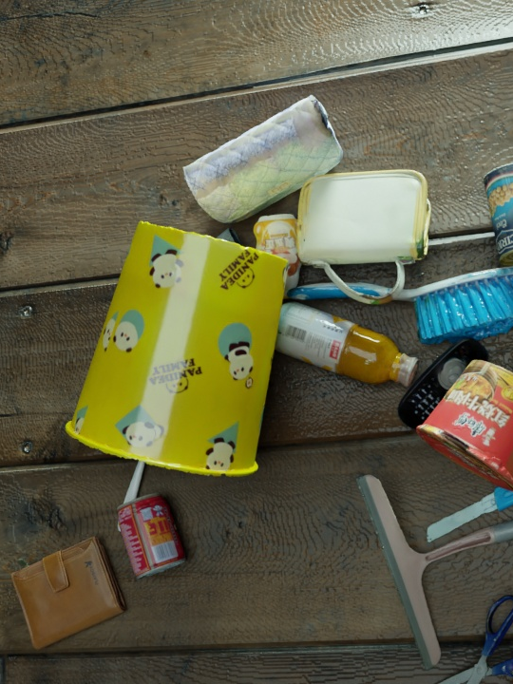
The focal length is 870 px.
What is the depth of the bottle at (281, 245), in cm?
113.1
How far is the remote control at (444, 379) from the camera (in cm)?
107.5
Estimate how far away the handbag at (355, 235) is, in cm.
109.3
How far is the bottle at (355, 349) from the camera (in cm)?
109.1
